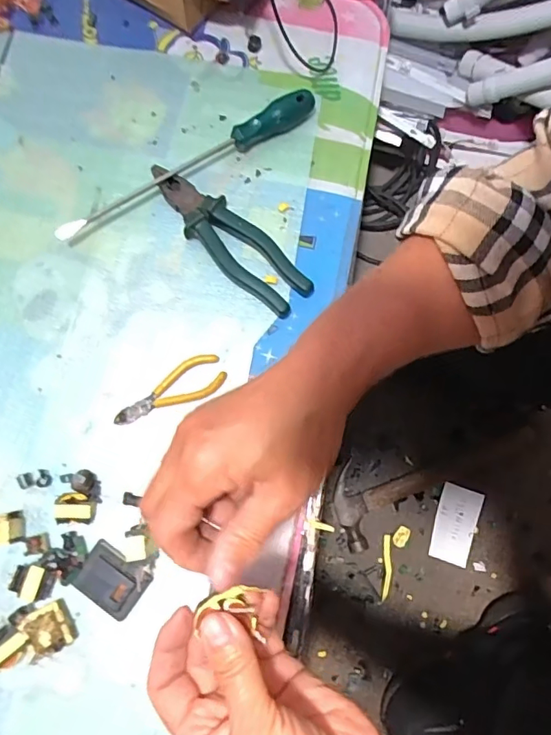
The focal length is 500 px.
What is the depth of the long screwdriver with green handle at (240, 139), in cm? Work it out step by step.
Edges: (62, 241), (313, 94)
Real size across the line of sight ≈ 28.6 cm
Size in pixels = √((313 − 62)² + (241 − 94)²) = 291 px
Distance = focal length × real size ÷ size in pixels = 500 × 28.6 ÷ 291 = 49.1 cm
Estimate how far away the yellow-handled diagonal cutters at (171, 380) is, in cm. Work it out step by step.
Edges: (114, 422), (226, 372)
Real size across the line of sight ≈ 11.2 cm
Size in pixels = √((226 − 114)² + (422 − 372)²) = 123 px
Distance = focal length × real size ÷ size in pixels = 500 × 11.2 ÷ 123 = 45.5 cm
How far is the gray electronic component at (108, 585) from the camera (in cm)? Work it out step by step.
Edges: (152, 555), (110, 616)
Real size across the line of sight ≈ 6.2 cm
Size in pixels = √((152 − 110)² + (616 − 555)²) = 74 px
Distance = focal length × real size ÷ size in pixels = 500 × 6.2 ÷ 74 = 41.9 cm
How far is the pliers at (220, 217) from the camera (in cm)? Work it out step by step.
Edges: (160, 186), (289, 310)
Real size across the line of sight ≈ 17.3 cm
Size in pixels = √((289 − 160)² + (310 − 186)²) = 179 px
Distance = focal length × real size ÷ size in pixels = 500 × 17.3 ÷ 179 = 48.3 cm
